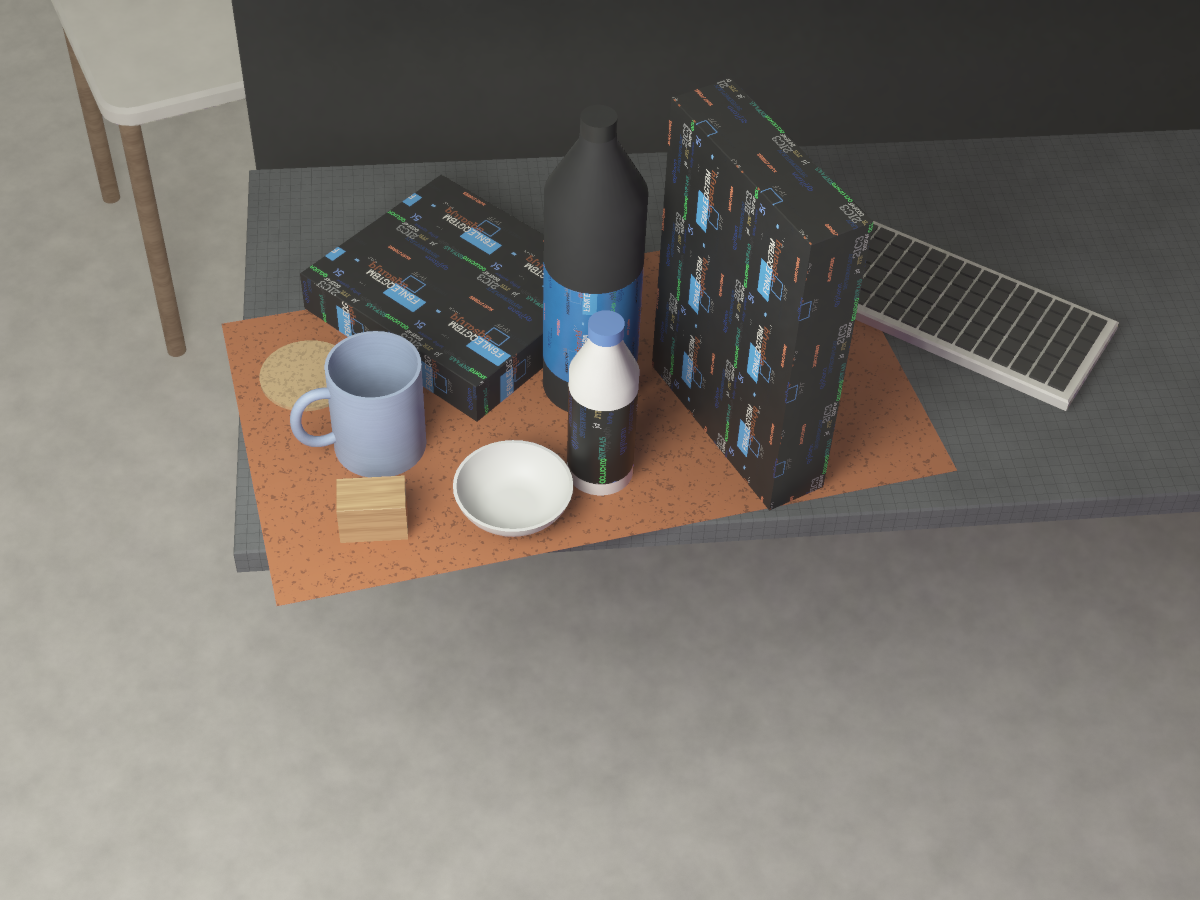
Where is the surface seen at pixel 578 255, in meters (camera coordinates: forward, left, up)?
(1.498, 0.018, 0.164)

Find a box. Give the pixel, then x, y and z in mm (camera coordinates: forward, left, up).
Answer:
(443, 292), at (1679, 148, 149)

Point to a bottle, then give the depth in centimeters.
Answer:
(602, 408), 149.6 centimeters

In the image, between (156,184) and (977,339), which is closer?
(977,339)

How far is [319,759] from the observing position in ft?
7.259

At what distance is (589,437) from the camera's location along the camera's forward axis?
1.527 metres

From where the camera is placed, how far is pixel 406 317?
1.656 meters

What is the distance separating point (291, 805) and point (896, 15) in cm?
117.3

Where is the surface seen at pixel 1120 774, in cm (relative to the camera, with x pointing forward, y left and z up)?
(223.2, -65.3, -40.7)

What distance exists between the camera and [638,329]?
5.264 ft

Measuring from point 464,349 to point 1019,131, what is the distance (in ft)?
2.794

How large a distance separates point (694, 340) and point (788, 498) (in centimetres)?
16.3

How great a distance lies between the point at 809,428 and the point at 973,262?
36.9 cm

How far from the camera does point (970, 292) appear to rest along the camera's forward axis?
174.6 cm

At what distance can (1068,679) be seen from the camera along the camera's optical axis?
7.631 feet

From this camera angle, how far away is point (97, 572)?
2.395m

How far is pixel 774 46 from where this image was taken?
6.562ft

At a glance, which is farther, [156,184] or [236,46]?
[156,184]

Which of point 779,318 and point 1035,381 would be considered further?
point 1035,381
